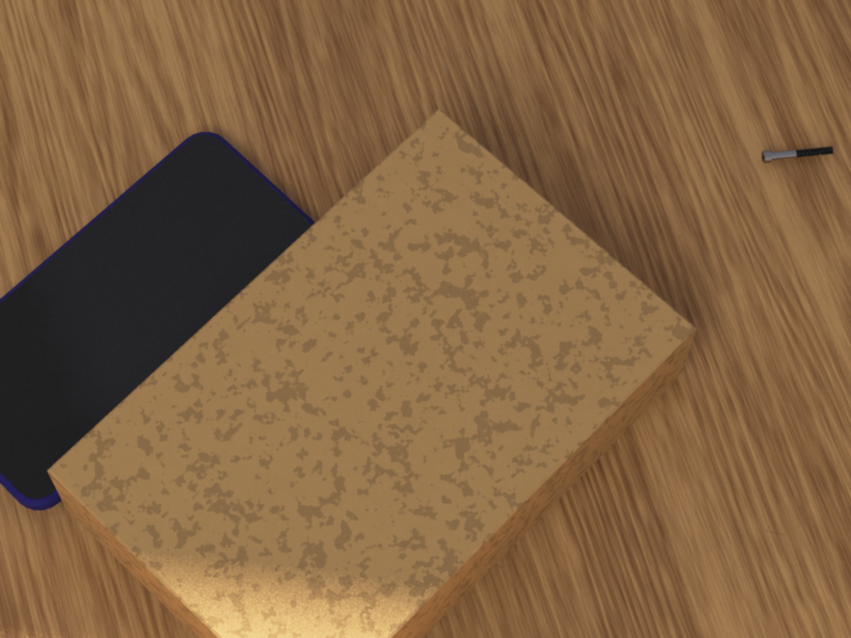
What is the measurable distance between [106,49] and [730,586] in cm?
30.0

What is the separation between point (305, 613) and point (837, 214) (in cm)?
24.7

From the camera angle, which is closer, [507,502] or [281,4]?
[507,502]

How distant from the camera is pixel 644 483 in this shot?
72.7cm

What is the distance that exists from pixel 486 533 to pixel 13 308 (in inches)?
7.45

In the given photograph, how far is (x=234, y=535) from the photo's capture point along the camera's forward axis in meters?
0.673

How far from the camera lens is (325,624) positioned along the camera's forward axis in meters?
0.662

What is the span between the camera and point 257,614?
2.176 ft

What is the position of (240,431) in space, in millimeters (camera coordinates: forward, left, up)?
(686, 59, -36)

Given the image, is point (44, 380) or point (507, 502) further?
point (44, 380)

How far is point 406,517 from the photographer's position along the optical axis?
0.676 m

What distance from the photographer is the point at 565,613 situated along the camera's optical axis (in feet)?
2.329

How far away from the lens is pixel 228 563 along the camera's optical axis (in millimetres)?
669

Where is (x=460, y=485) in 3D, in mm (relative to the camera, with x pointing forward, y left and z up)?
(680, -11, -53)

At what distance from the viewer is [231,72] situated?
78.6 centimetres

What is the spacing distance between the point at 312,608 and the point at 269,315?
10.0 centimetres

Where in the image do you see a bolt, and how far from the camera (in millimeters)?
[795, 154], 771 millimeters

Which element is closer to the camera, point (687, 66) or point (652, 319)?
point (652, 319)
